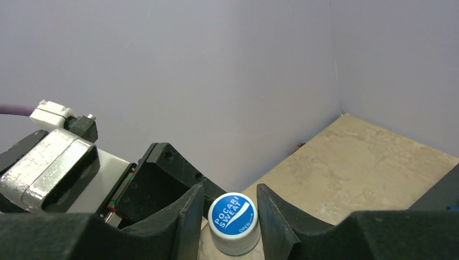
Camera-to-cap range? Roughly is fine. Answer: 5 in.
